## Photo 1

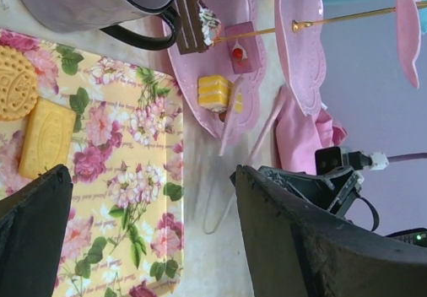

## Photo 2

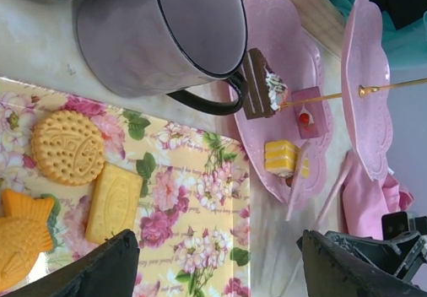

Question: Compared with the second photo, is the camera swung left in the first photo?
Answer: No.

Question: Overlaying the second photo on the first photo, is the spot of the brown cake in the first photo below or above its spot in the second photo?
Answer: Above.

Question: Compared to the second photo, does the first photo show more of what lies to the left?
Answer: No.

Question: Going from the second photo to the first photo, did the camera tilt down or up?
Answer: Down.

